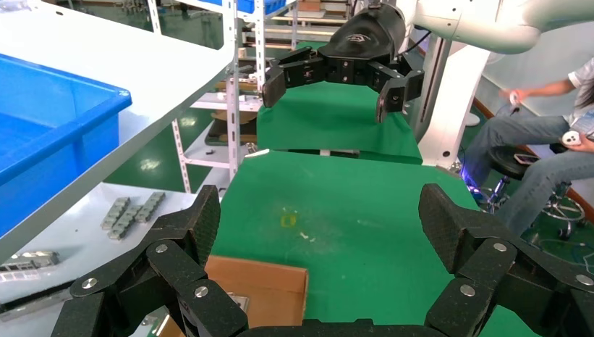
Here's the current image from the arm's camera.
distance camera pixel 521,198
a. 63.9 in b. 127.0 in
a
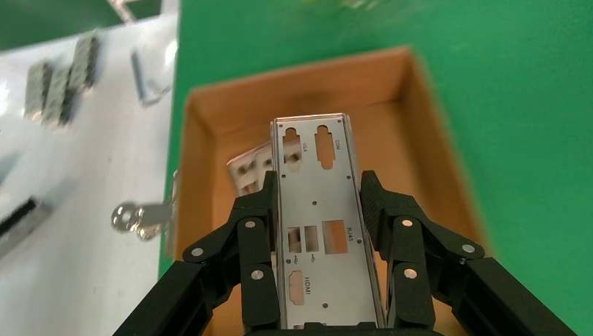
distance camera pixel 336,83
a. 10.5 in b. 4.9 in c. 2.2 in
a
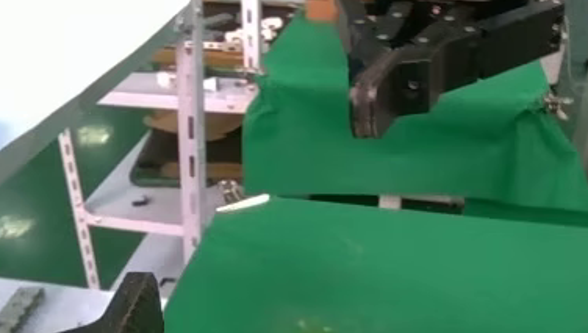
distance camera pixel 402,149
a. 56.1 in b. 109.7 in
a
